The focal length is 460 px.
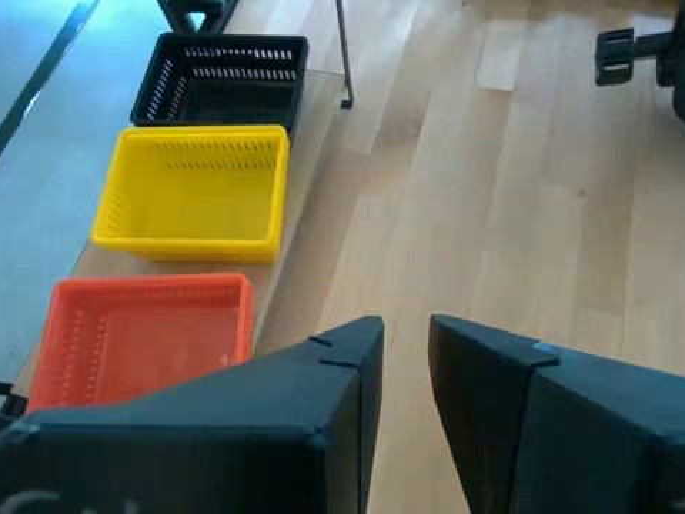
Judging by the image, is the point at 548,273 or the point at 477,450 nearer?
the point at 477,450

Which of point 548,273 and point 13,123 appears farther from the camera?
point 13,123

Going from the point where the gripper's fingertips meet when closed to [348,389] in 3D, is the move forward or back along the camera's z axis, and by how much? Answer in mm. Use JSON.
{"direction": "back", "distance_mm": 49}

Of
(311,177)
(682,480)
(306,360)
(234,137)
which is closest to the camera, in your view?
(682,480)

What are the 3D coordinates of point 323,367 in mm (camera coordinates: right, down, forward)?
(-3, 16, 68)

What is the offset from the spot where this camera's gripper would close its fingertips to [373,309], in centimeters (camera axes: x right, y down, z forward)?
(1.5, 3.1, 34.8)

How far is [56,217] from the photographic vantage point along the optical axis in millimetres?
1532

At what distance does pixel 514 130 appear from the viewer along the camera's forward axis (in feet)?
1.70

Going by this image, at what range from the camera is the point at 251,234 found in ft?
1.46

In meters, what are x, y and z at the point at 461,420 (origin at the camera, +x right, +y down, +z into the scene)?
(0.021, 0.029, 0.080)

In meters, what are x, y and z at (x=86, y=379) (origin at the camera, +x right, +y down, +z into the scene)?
(-0.210, 0.101, 0.387)

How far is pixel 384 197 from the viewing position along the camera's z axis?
0.50 metres

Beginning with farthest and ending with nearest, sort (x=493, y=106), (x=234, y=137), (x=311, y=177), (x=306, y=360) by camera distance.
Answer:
(x=493, y=106)
(x=311, y=177)
(x=234, y=137)
(x=306, y=360)

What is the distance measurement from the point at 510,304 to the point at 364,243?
0.16 m

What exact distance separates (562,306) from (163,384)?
0.37m

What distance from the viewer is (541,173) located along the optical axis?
1.618ft

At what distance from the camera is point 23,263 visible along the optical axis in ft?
4.84

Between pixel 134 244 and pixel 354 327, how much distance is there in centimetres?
33.3

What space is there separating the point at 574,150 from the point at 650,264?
14.7 cm

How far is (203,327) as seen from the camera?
400 mm

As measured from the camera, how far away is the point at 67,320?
37.9 cm

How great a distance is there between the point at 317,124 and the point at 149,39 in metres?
1.67

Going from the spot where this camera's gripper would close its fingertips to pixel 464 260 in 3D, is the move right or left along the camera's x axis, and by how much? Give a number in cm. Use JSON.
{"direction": "right", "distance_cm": 10.9}

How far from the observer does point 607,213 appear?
18.36 inches

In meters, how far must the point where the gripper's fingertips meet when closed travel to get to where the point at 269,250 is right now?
0.28

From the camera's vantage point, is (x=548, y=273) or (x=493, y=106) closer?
(x=548, y=273)

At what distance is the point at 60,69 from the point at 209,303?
73.53 inches
